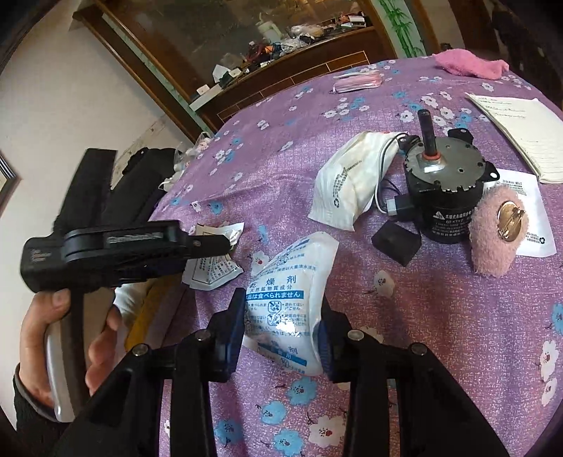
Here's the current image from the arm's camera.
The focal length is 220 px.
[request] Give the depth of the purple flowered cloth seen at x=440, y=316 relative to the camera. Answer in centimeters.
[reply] 9.8 cm
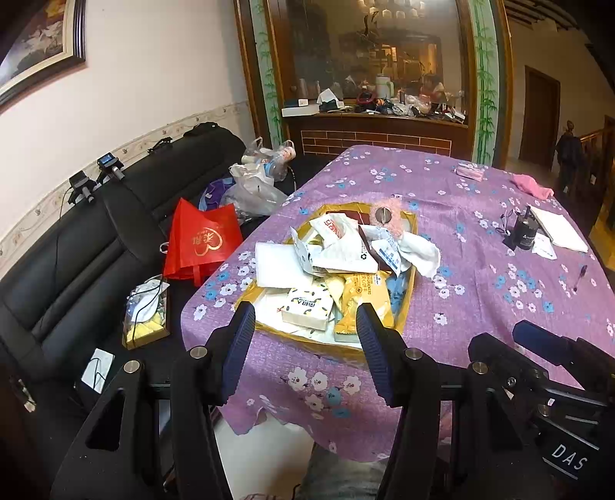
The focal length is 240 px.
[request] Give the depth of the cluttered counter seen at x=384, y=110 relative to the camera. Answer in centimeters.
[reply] 115.5 cm
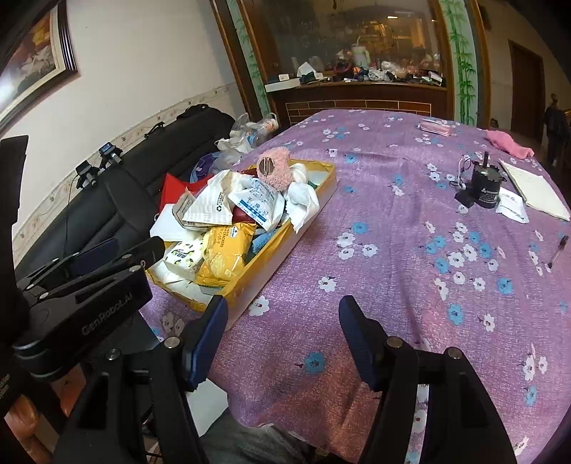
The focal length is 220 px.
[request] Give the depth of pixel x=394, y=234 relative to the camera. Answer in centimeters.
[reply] 25.2 cm
